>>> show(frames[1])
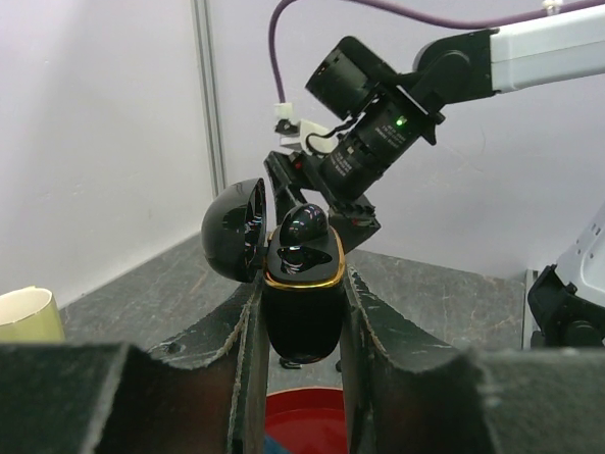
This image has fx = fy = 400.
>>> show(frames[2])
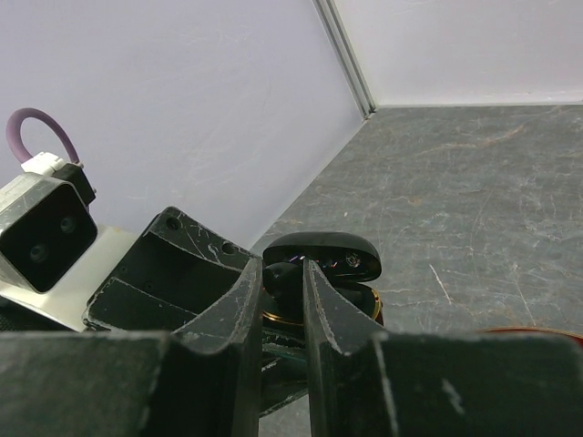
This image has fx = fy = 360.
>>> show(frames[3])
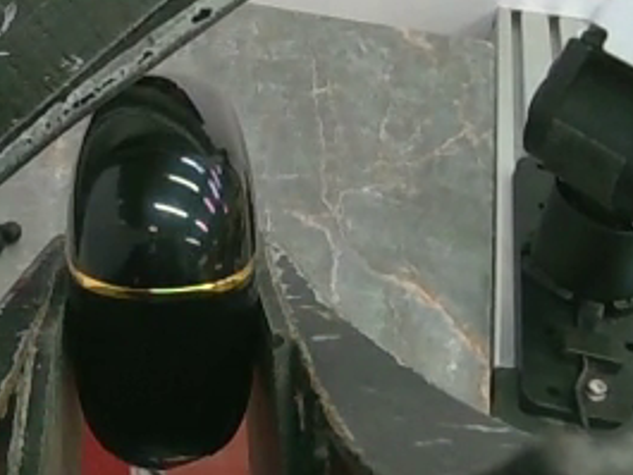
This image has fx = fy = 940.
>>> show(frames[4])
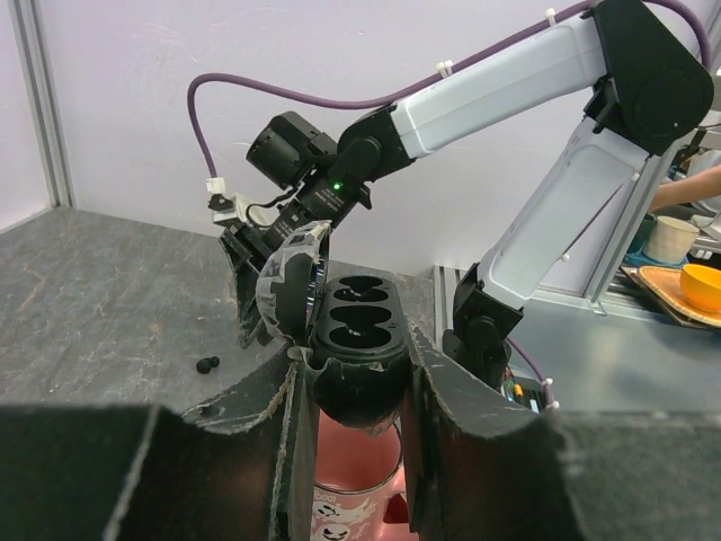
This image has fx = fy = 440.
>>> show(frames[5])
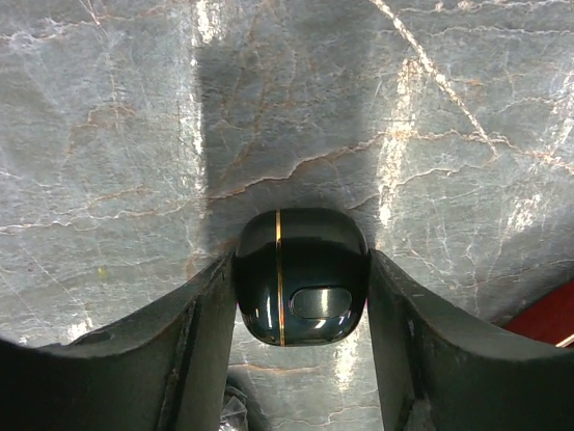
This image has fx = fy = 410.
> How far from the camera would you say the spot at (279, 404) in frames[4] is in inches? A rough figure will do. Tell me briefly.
Somewhere near 3 inches.
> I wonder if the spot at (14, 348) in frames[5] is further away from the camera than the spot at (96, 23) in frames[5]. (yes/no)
no
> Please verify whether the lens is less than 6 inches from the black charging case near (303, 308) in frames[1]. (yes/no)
yes
